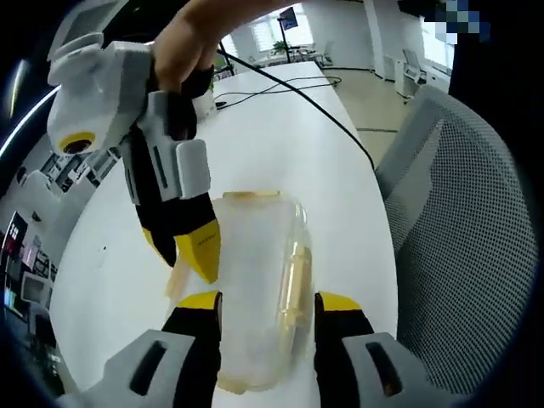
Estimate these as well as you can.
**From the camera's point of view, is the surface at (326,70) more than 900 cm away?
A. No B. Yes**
A.

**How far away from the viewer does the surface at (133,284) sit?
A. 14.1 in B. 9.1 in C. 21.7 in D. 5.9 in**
B.

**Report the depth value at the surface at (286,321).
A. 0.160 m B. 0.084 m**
A.

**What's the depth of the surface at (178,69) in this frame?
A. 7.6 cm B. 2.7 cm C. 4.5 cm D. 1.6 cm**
A.

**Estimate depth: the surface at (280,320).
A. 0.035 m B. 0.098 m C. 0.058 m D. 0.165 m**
D.

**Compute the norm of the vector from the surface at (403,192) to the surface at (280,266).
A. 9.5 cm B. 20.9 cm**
B.

